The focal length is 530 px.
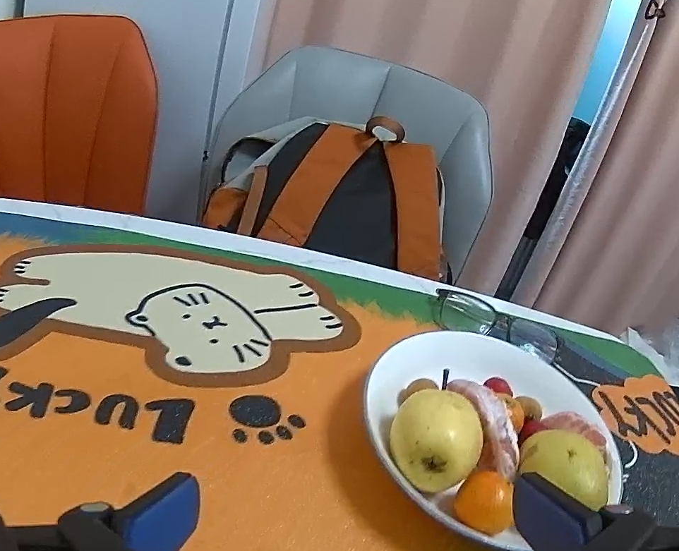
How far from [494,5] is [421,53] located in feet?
0.874

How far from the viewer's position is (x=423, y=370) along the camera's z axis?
1.300ft

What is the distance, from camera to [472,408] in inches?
12.67

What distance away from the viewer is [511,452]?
0.324 meters

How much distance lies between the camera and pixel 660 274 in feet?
5.804

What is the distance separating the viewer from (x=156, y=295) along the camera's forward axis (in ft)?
1.455

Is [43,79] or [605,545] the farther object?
[43,79]

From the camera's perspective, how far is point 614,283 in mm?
1791

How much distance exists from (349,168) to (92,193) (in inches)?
21.64

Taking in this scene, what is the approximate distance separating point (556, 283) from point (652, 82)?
2.650ft

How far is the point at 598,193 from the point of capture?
1591mm

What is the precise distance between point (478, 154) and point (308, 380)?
1.872 feet

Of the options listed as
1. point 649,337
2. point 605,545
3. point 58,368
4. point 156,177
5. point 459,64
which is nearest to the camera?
point 605,545

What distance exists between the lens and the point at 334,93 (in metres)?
0.882

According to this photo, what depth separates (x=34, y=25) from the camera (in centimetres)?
85.1

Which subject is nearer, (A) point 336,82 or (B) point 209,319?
(B) point 209,319

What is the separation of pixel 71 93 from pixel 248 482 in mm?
913

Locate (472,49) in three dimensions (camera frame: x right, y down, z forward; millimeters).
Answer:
(381, -680, 1420)

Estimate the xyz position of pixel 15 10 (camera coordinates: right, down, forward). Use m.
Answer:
(-0.727, -0.634, 0.914)

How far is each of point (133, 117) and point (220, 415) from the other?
2.558 ft

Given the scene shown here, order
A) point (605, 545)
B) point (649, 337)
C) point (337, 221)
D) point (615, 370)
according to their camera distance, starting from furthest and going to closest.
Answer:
point (649, 337), point (337, 221), point (615, 370), point (605, 545)

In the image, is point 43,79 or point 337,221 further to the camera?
point 43,79

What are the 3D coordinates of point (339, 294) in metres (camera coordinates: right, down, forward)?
(0.000, 0.018, 0.510)
